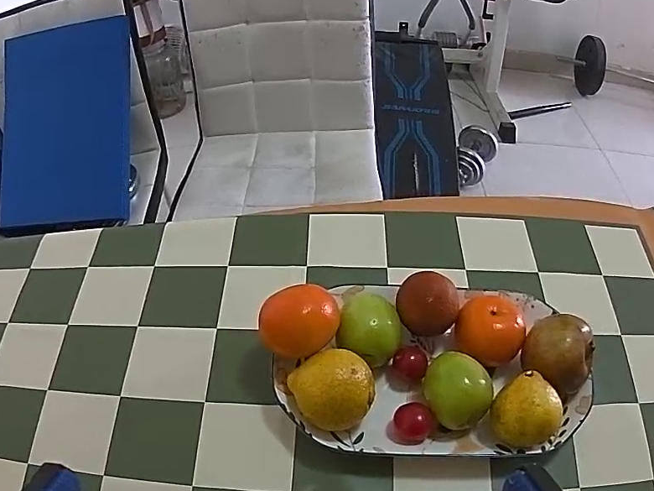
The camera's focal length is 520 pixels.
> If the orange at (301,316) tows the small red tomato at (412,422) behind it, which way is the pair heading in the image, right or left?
left
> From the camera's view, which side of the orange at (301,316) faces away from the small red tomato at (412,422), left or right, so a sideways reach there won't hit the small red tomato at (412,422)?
left
